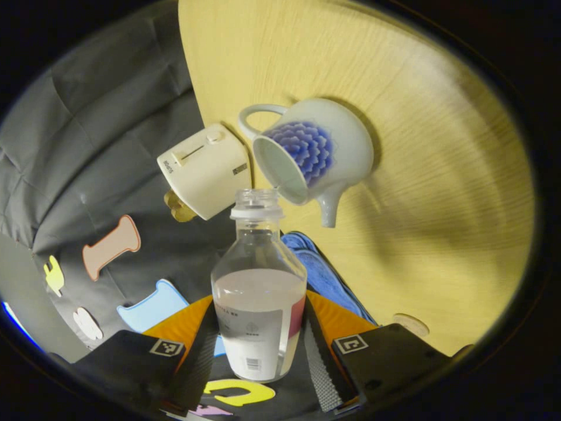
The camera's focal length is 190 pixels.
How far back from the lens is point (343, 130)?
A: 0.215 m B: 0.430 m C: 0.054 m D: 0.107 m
D
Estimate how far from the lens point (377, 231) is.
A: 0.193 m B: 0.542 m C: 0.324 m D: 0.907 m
A
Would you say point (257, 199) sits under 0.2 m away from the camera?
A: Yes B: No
A
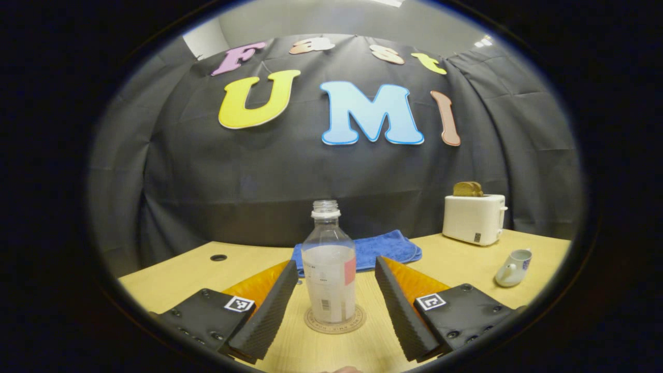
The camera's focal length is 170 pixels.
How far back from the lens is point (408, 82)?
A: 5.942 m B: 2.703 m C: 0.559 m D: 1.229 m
C
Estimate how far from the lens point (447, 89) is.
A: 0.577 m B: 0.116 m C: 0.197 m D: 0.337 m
A
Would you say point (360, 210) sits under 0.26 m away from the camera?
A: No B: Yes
A
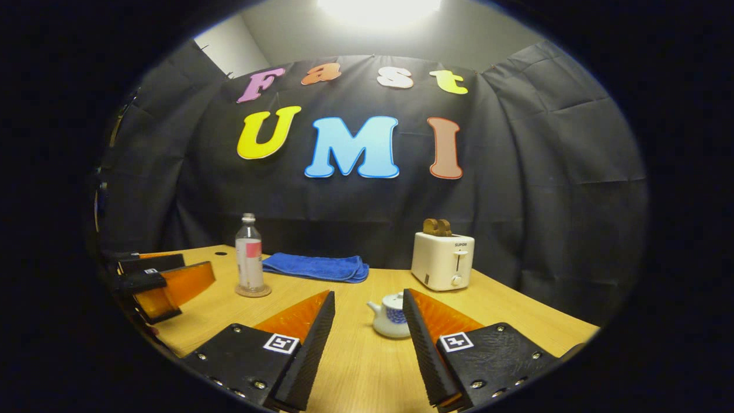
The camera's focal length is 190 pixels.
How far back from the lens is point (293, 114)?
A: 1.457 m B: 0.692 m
B
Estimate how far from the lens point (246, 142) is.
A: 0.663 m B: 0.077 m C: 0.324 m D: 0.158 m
A
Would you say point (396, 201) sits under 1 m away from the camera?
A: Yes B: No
A
